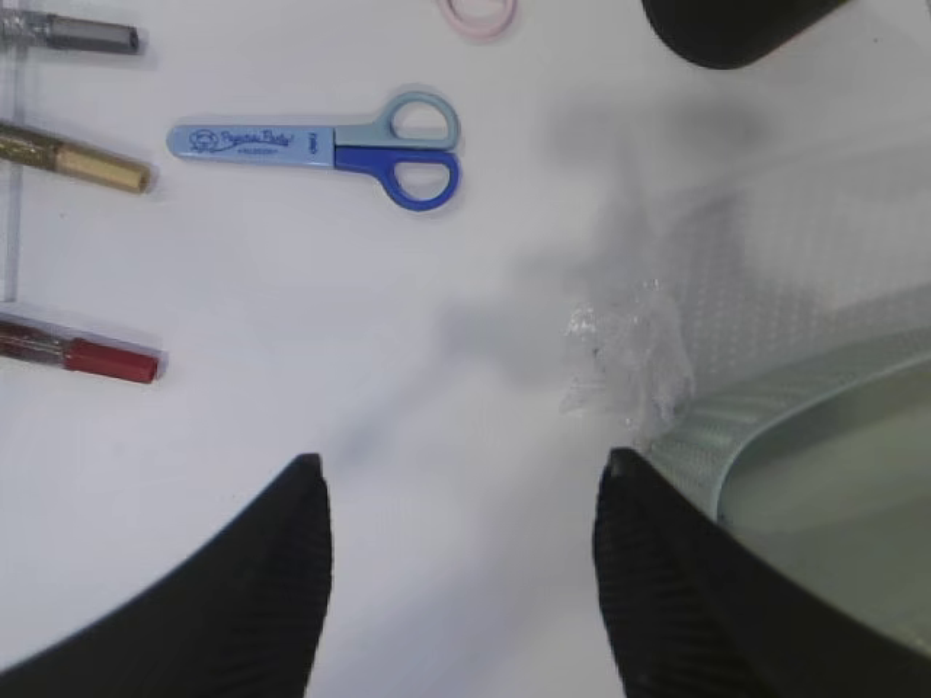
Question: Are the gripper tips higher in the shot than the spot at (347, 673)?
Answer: yes

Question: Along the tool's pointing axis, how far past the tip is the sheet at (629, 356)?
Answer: 19.6 cm

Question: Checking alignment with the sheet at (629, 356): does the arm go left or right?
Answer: right

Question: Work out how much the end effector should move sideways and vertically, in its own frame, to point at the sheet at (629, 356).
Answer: right by 8.2 cm; down by 8.1 cm

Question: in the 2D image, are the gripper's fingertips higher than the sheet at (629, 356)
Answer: no

